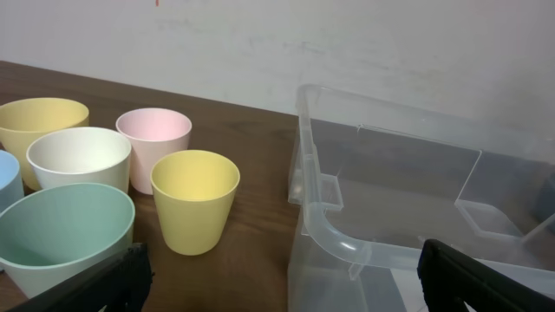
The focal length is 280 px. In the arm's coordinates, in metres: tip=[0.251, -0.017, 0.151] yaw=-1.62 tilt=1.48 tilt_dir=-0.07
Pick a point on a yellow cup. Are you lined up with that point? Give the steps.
Yellow cup: at (195, 177)
Going straight down, the gripper lands: below the picture
Offset right in the picture ≈ -0.065 m
Offset up in the picture ≈ 0.174 m
Picture right, in the arm's axes = (cos(yaw), sin(yaw)) = (cos(-1.62), sin(-1.62)) = (-0.049, -0.999)
Picture up, in the arm's axes = (-sin(yaw), cos(yaw)) = (0.999, -0.049)
Move = offset right · picture right + offset up · picture up = -0.065 · (-0.049, -0.999) + 0.174 · (0.999, -0.049) = (0.177, 0.056) m
Target = tip + move = (0.251, -0.017) + (0.177, 0.056) = (0.428, 0.039) m
Distance to move = √(0.177² + 0.056²) = 0.186 m
Lined up (within 0.02 m)? 0.186 ≥ 0.02, so no
